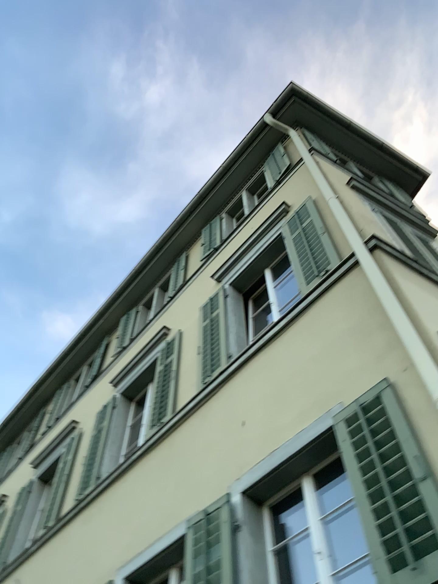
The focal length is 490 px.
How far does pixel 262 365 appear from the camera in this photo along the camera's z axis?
4477 millimetres

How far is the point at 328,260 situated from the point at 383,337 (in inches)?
53.8

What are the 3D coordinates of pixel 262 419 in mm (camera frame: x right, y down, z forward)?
(361, 1085, 3971)

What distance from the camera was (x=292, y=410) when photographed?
12.3ft

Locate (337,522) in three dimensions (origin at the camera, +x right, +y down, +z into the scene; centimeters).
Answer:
(96, 190, 392)

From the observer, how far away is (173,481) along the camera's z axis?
4.47 metres

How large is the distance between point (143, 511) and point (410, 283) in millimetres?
3052

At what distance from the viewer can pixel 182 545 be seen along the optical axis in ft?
13.2

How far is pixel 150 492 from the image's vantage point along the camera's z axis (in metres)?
4.52

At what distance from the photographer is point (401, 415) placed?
2.82 metres

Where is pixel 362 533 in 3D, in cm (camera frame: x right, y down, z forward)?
(77, 131, 258)

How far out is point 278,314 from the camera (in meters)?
4.73

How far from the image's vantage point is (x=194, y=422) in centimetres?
493

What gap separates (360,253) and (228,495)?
7.21 ft

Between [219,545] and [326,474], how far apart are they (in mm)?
966

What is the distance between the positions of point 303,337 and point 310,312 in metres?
0.27

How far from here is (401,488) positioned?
2500 millimetres
